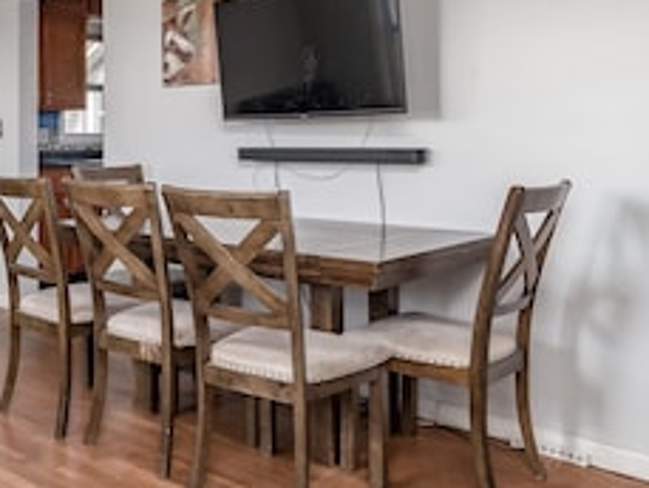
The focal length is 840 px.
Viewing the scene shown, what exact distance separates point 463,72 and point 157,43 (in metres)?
1.70

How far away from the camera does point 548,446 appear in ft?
11.1

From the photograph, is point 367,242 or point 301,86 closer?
point 367,242

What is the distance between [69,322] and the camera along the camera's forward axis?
307cm

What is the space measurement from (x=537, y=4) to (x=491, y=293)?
4.08ft

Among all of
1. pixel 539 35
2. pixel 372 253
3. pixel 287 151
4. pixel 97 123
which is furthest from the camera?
pixel 97 123

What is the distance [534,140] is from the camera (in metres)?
3.36

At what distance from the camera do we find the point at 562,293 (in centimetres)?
334

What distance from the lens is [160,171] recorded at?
174 inches

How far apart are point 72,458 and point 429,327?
1.31 meters

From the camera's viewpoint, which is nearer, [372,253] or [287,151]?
[372,253]

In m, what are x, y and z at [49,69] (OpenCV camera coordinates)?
(-1.90, -1.21, 5.51)

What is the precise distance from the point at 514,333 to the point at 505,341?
197 millimetres

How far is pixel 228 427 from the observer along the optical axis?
339 cm

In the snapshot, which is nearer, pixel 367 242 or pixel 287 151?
pixel 367 242

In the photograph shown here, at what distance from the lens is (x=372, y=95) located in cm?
349

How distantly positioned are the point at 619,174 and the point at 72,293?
2019 mm

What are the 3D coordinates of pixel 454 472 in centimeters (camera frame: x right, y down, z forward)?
(40, 76, 310)

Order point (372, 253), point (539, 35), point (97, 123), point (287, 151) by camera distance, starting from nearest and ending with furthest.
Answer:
1. point (372, 253)
2. point (539, 35)
3. point (287, 151)
4. point (97, 123)

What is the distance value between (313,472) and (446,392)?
79cm

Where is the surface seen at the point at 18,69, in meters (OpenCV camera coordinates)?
(-1.95, -1.11, 5.04)

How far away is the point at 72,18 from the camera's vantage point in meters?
5.69

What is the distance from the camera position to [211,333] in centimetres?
297
